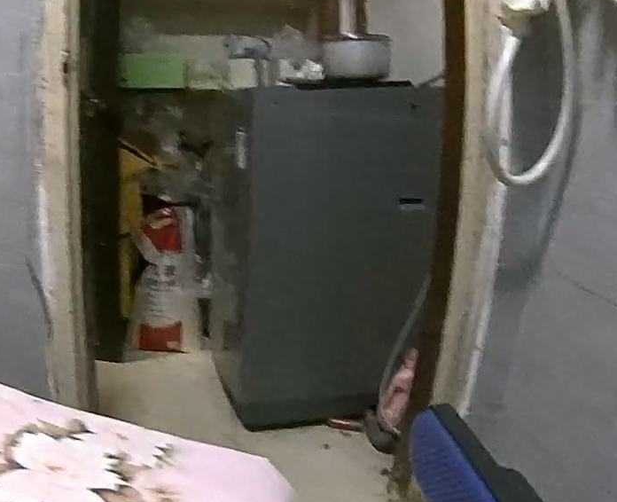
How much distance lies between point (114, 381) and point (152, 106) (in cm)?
96.4

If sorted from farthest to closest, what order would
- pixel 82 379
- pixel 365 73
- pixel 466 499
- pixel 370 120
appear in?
pixel 365 73 > pixel 370 120 > pixel 82 379 > pixel 466 499

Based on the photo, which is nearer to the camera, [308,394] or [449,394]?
[449,394]

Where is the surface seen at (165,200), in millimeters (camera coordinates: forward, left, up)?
(1740, 467, 166)

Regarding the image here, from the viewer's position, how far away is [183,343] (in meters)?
1.758

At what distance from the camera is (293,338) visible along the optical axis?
1.300 metres

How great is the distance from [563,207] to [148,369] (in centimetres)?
128.0

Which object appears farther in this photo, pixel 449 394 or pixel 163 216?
pixel 163 216

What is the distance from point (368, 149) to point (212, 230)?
62.1cm

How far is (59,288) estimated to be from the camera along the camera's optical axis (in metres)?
0.780

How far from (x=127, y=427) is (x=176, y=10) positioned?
183.1cm

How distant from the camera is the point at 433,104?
1280mm

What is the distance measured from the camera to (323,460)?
125.7 centimetres

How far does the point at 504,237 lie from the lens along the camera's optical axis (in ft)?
3.080

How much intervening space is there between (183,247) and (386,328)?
2.406ft

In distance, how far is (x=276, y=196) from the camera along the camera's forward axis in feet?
3.920

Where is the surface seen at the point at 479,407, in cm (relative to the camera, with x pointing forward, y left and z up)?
(102.3, -35.3, -30.2)

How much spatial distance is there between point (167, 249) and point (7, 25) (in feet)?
3.551

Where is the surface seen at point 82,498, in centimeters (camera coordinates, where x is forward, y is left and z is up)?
(36.4, 16.7, -19.5)

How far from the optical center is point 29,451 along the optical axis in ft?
1.278

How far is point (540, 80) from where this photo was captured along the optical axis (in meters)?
0.864

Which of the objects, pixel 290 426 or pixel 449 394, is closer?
pixel 449 394

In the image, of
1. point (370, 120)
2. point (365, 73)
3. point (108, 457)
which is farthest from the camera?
point (365, 73)
